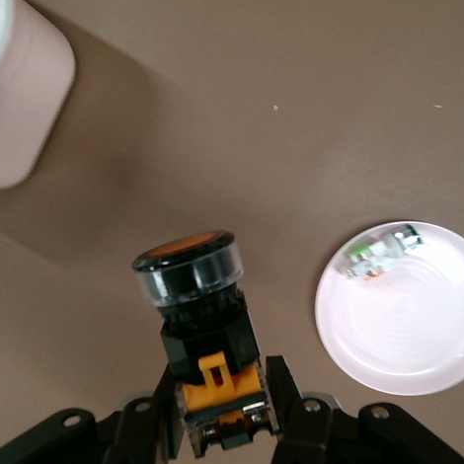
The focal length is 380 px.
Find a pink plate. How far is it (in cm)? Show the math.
Pixel: (429, 333)
Edge pixels: (409, 221), (409, 395)
Apparent size = 395 − 221 = 174 px
Actual size ≈ 18.5 cm
Distance = focal length × actual size ÷ apparent size = 380 × 18.5 ÷ 174 = 40.4 cm
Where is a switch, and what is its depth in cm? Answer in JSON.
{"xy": [196, 292], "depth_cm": 11.6}
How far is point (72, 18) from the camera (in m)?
0.430
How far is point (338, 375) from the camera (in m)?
0.427
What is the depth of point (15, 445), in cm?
9.8
